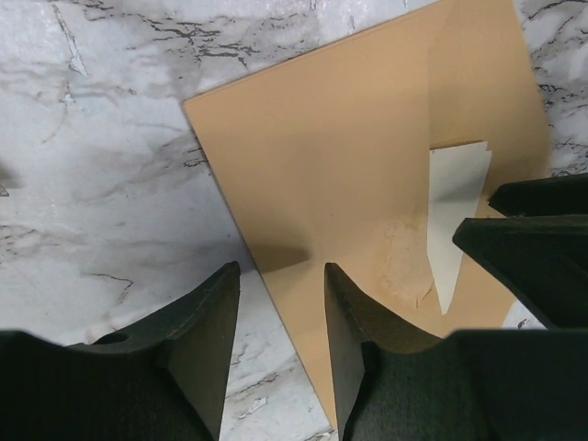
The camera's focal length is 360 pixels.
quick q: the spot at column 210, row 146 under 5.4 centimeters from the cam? No.
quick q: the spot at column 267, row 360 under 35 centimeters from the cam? Yes.
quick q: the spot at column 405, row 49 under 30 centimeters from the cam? Yes.
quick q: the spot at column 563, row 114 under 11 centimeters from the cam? No.
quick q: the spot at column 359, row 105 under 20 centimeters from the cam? Yes.
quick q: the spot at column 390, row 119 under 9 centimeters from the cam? No.
